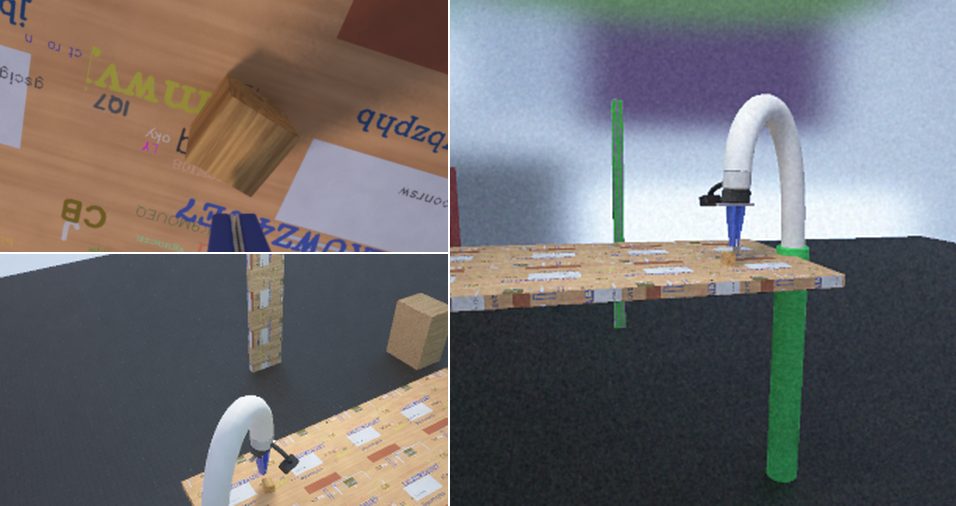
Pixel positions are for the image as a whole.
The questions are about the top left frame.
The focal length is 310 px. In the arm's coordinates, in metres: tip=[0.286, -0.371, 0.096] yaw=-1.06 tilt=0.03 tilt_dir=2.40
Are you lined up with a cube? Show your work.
Cube: at (240, 136)
Going straight down, the gripper lands at: (227, 162)
Error right in the picture ~ 0.003 m
Error up in the picture ~ 0.030 m
Picture right, in the arm's axes = (cos(yaw), sin(yaw)) = (cos(-1.06), sin(-1.06)) = (0.489, -0.872)
Picture up, in the arm's axes = (-sin(yaw), cos(yaw)) = (0.872, 0.489)
Move = error right * picture right + error up * picture up = 0.003 * (0.489, -0.872) + 0.030 * (0.872, 0.489) = (0.028, 0.012) m
Target = tip + move = (0.286, -0.371) + (0.028, 0.012) = (0.314, -0.359) m
Distance to move = sqrt(0.028**2 + 0.012**2) = 0.030 m
Lined up (within 0.02 m)? 0.030 >= 0.02, so no
